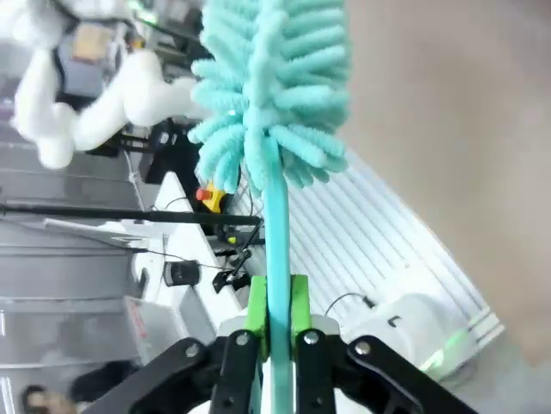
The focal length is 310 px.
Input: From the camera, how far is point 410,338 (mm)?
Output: roughly 412mm
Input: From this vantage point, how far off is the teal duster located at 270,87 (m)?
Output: roughly 0.105m
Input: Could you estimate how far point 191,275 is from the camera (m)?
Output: roughly 0.926m
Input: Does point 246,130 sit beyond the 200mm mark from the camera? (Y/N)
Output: N
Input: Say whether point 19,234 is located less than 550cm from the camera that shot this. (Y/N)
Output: Y
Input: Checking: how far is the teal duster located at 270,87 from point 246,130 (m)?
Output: roughly 0.018m
